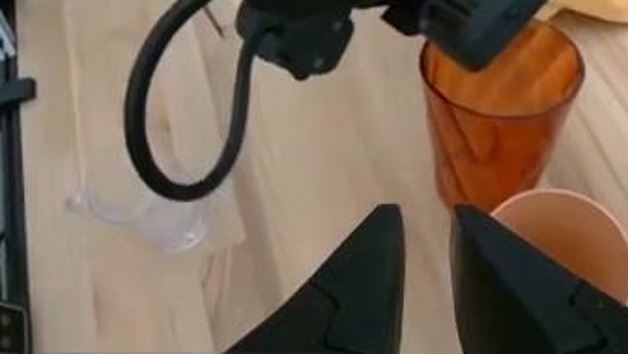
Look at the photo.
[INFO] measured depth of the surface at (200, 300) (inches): 20
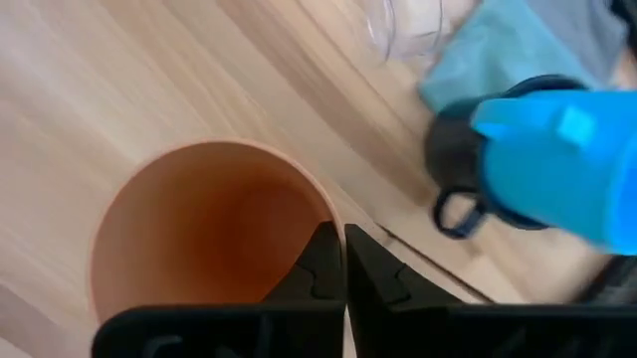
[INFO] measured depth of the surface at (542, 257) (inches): 13
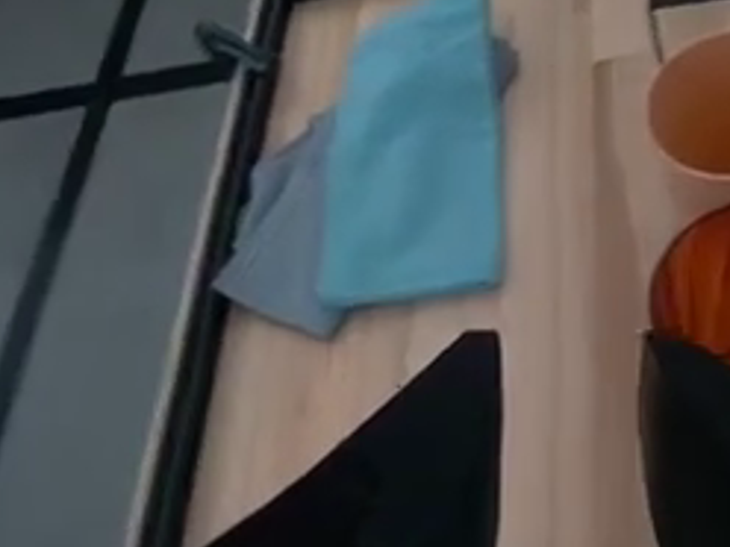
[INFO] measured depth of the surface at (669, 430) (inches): 4
